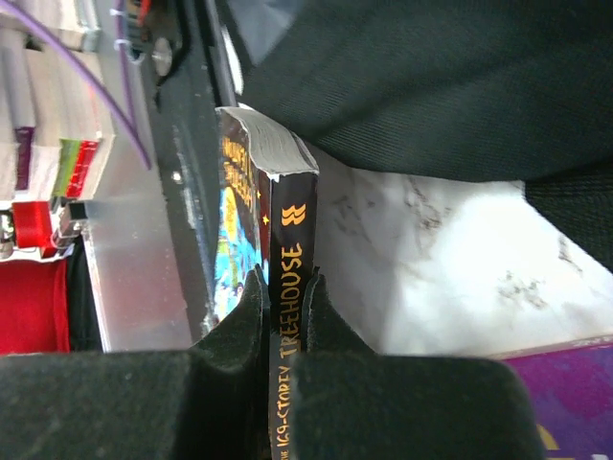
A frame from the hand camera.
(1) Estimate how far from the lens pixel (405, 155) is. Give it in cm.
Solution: 12.7 centimeters
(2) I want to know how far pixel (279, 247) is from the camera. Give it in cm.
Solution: 11.9 centimeters
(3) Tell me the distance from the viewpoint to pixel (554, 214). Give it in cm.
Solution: 10.9 centimeters
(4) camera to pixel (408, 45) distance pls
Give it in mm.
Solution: 110 millimeters
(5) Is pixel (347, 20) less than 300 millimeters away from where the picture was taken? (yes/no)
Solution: yes
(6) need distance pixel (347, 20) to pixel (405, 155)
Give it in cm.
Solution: 4.7 centimeters
